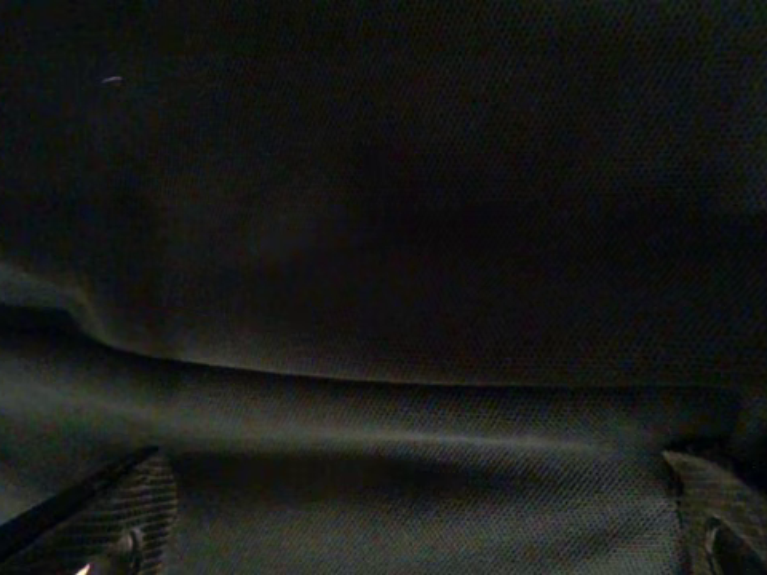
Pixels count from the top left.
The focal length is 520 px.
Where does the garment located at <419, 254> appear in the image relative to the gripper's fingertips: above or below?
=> Above
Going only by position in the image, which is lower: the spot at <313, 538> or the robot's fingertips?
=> The spot at <313, 538>
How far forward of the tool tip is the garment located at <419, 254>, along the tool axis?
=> Approximately 18mm
